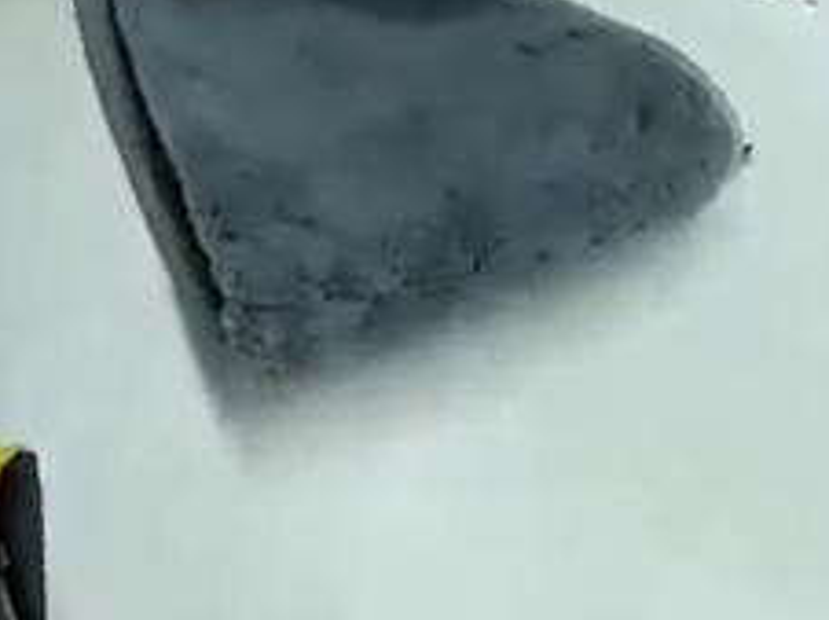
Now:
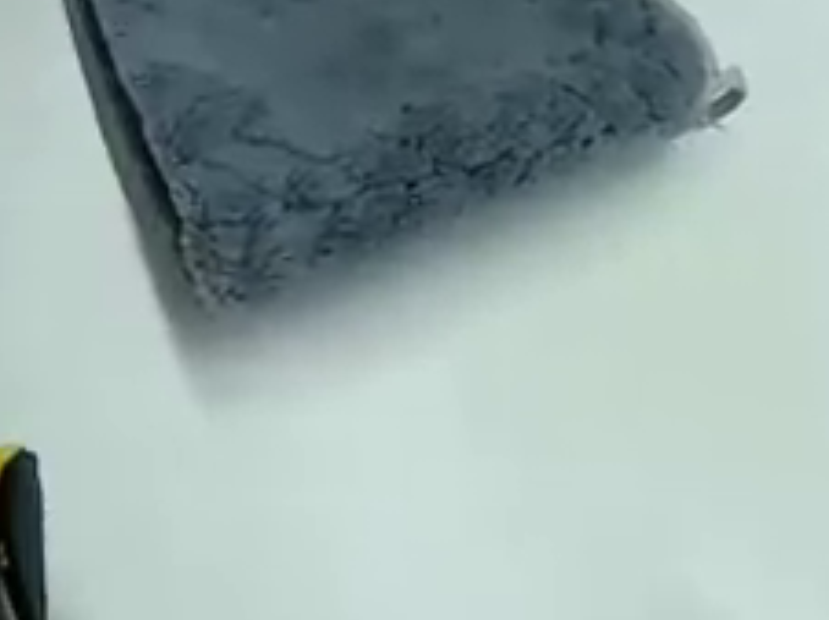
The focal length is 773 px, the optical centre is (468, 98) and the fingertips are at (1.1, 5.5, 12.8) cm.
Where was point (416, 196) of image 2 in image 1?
[455, 291]
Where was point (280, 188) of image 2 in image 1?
[324, 276]
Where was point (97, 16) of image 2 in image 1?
[137, 79]
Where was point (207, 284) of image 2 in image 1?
[249, 365]
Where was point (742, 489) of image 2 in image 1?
[749, 534]
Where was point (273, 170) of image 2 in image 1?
[316, 255]
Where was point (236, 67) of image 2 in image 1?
[278, 140]
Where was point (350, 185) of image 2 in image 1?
[392, 277]
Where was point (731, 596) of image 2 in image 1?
out of view
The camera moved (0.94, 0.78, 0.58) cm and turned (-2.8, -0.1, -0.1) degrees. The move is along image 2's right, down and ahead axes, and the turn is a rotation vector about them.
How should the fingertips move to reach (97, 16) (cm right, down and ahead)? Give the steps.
Same point in image 1: (137, 79)
Lens distortion: too large to triangulate
Depth ≈ 25.0 cm
Right of the camera ≈ -13.2 cm
Down from the camera ≈ -2.9 cm
Offset = (right, down, depth) − fingertips = (-13.2, -2.9, 25.0) − (1.1, 5.5, 12.8) = (-14.3, -8.4, 12.2) cm
Is that point where the fingertips would close? no
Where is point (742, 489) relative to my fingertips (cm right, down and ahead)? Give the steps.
Same point in image 1: (749, 534)
Lens distortion: too large to triangulate
Depth ≈ 16.6 cm
Right of the camera ≈ 6.8 cm
Down from the camera ≈ 9.7 cm
Offset = (right, down, depth) − fingertips = (6.8, 9.7, 16.6) − (1.1, 5.5, 12.8) = (5.7, 4.2, 3.8) cm
Is that point where the fingertips would close? no
